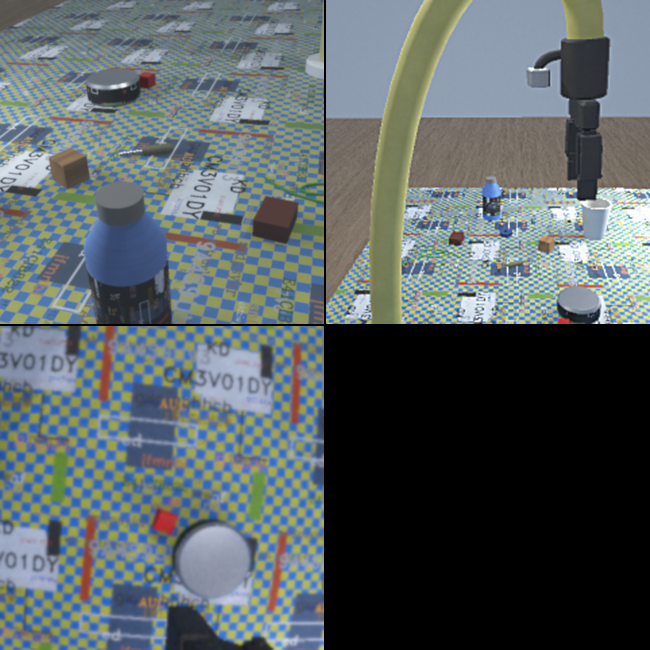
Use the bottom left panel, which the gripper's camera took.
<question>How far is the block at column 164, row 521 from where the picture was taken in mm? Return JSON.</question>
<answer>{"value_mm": 452}</answer>
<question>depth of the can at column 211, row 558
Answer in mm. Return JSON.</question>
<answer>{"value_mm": 447}</answer>
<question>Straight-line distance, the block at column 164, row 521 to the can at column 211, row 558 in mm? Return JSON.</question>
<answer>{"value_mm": 64}</answer>
